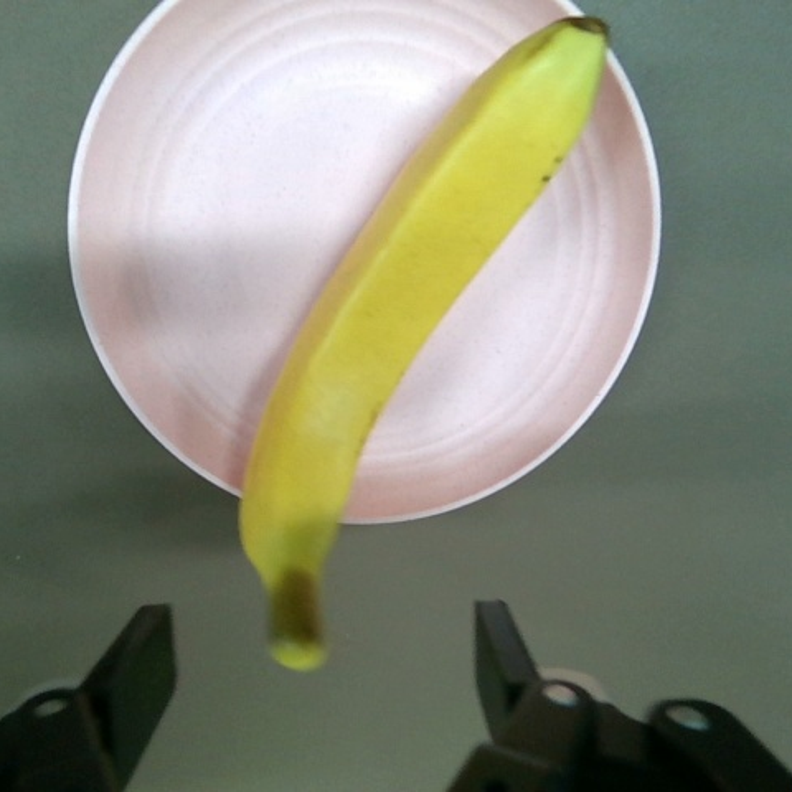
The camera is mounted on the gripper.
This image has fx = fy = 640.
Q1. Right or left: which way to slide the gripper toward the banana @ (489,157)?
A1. right

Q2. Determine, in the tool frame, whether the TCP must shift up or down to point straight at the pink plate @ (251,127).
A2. up

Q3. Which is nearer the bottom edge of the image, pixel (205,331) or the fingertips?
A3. the fingertips

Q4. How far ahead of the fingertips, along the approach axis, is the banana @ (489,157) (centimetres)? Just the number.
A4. 3.7

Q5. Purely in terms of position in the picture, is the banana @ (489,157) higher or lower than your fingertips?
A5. higher

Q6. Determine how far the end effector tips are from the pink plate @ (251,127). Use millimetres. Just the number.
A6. 159

